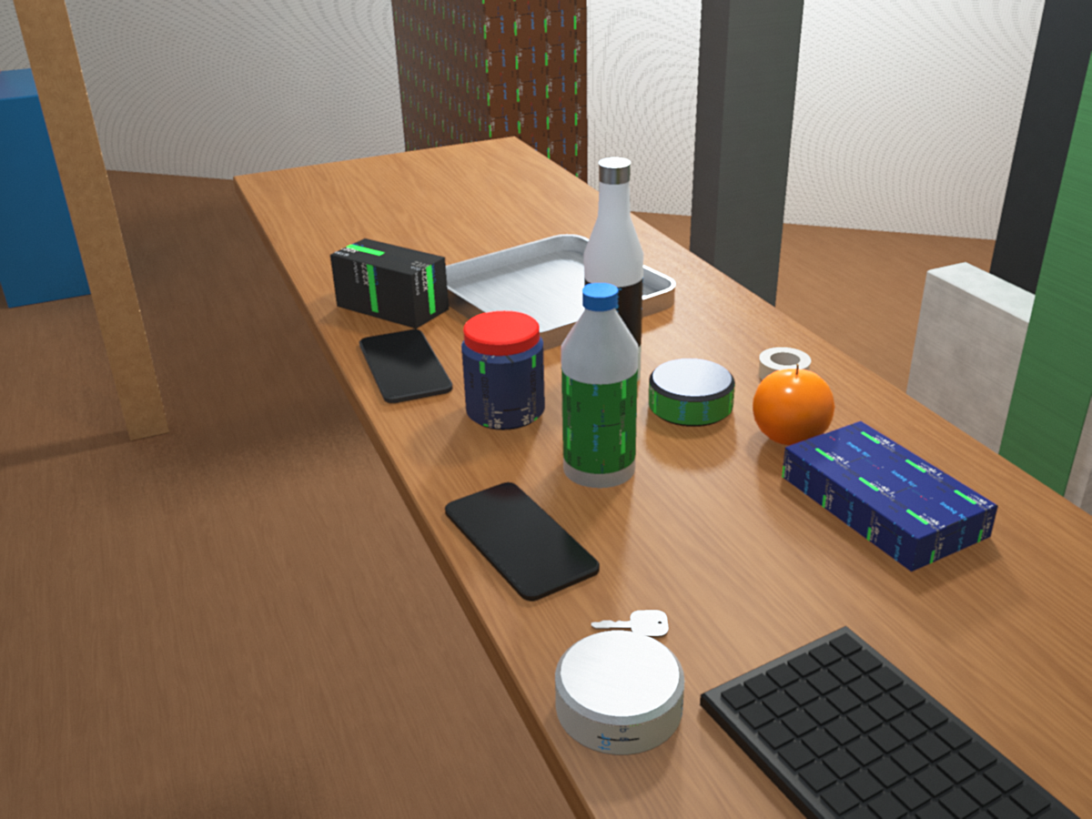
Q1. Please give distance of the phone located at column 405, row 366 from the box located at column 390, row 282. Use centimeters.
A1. 13.6 centimetres.

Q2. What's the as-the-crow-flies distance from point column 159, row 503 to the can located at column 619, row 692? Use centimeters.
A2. 193.5 centimetres.

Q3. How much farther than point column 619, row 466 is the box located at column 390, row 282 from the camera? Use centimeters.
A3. 28.7 centimetres.

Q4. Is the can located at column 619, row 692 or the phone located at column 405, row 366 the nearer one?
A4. The can.

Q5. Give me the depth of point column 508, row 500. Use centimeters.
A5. 89.8 centimetres.

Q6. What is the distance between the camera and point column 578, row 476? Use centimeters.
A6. 92.7 centimetres.

